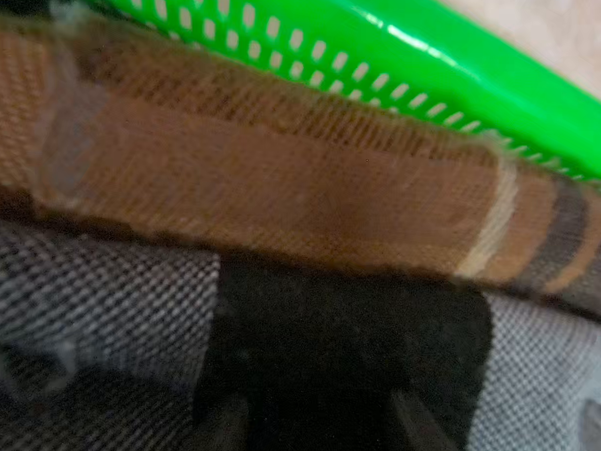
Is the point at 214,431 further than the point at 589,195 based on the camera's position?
No

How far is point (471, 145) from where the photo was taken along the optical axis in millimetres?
110

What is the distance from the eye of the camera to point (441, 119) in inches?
4.50

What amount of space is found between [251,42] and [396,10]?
1.83 inches

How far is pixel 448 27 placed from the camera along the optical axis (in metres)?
0.092

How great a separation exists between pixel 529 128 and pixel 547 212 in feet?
0.094

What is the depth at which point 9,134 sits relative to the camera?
8.3 centimetres

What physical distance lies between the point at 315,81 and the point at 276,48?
1.7 cm

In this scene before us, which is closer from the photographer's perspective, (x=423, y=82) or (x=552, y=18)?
(x=423, y=82)

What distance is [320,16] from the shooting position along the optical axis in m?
0.092

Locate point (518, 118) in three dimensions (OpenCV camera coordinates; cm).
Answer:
(7.1, -3.2, 10.4)

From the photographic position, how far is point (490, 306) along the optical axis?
0.108 m

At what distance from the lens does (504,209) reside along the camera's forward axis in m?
0.110

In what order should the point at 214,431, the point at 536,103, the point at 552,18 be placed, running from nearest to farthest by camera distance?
the point at 214,431
the point at 536,103
the point at 552,18

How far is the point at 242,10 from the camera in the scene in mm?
98

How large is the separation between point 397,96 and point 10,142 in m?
0.110

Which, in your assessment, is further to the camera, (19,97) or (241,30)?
(241,30)

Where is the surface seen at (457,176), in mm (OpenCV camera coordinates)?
(52, -15, 108)

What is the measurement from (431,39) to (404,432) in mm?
96

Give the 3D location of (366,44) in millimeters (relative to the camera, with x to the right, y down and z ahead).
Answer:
(19, -50, 96)

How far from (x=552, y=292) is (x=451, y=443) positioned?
0.078 m

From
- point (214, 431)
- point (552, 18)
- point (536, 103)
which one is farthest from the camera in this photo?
point (552, 18)

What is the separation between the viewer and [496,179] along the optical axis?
0.109 metres
